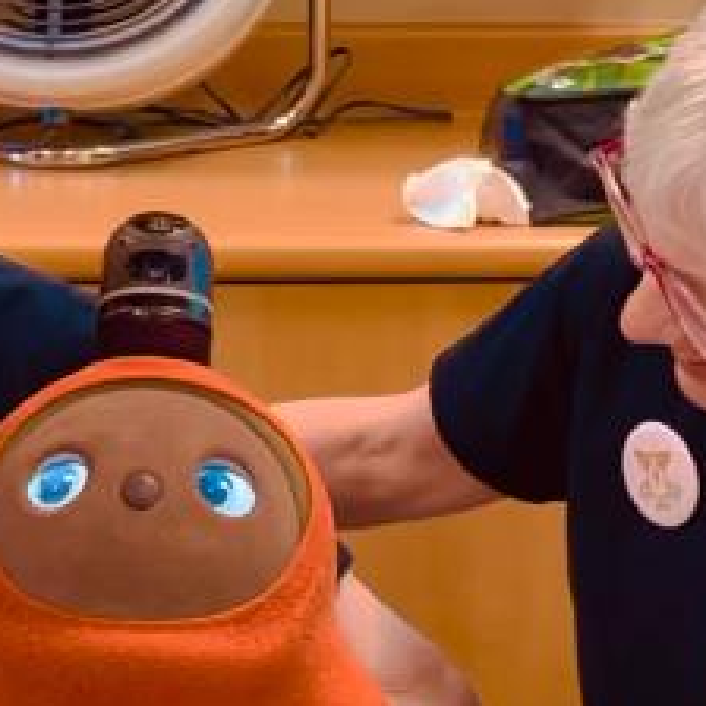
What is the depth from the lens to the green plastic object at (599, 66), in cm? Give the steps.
Edge pixels: (502, 89), (672, 45)
True size across the view ≈ 17.5 cm
Size in pixels = √((672 - 502)² + (89 - 45)²) = 176 px
Focal length ≈ 2080 px
Distance from the camera = focal length · true size / size in pixels = 2080 · 17.5 / 176 = 206.8 cm
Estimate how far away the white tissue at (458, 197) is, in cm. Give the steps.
Edge pixels: (400, 197), (523, 190)
True size across the view ≈ 12.0 cm
Size in pixels = √((523 - 400)² + (197 - 190)²) = 123 px
Distance from the camera = focal length · true size / size in pixels = 2080 · 12.0 / 123 = 202.9 cm
